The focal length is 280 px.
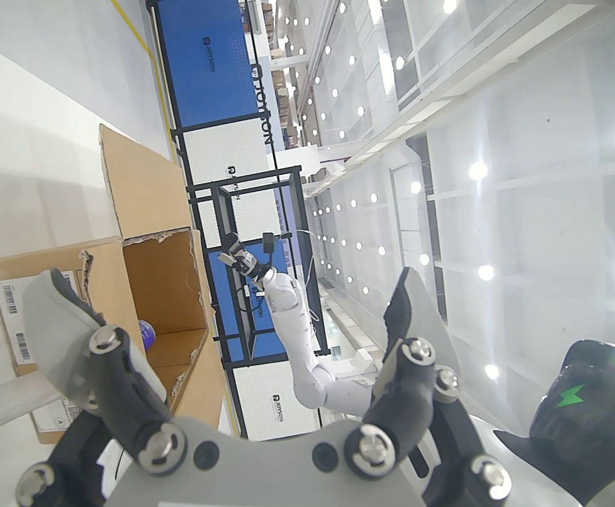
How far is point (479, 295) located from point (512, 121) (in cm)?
262.2

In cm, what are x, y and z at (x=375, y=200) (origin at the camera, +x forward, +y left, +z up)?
(641.1, -148.5, 117.1)

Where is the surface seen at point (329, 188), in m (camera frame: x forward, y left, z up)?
(7.131, -0.527, 1.632)

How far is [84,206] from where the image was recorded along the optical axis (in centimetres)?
43.9

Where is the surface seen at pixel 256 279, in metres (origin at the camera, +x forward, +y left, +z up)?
(0.789, 0.147, -0.074)

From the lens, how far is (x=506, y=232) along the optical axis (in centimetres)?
438.7

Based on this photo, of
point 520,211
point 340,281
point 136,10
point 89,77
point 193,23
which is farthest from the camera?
point 340,281

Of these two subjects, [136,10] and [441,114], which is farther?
[441,114]

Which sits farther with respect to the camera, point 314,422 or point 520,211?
point 520,211

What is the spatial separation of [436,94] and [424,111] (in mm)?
337

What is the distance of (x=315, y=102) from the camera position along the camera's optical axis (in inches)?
257.43

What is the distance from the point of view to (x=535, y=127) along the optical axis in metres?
3.88

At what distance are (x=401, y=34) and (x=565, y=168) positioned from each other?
3.18 meters

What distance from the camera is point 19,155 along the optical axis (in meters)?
0.31

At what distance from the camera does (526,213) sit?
13.571 ft

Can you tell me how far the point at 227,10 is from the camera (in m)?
3.05

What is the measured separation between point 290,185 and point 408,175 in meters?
5.01

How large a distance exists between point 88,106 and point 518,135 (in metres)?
4.96

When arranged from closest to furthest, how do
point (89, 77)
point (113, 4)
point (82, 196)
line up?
point (82, 196), point (89, 77), point (113, 4)

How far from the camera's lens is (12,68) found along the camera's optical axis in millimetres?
310

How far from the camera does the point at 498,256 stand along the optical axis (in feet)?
14.86

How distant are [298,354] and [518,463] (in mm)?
525

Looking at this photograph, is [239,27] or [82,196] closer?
[82,196]
